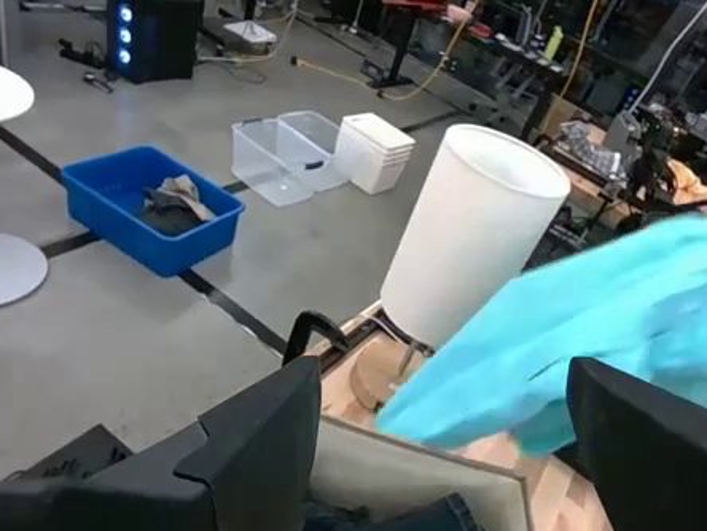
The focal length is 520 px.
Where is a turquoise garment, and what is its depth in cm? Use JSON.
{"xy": [652, 303], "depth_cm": 36.1}
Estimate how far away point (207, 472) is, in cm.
6.0
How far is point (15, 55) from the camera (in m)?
2.65
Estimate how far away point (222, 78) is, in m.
3.40
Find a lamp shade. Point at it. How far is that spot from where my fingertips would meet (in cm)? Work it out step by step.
Where the fingertips would meet: pixel (447, 381), depth ≈ 11.0 cm
Lamp shade: pixel (496, 188), depth ≈ 55.0 cm
Forward = object depth - fingertip depth = 55.0 - 11.0 = 44.0 cm
Right of the fingertips ≈ 9.2 cm
Down from the fingertips ≈ -12.8 cm
Distance = √(forward² + right² + down²) = √(44.0² + 9.2² + (-12.8)²) = 46.7 cm
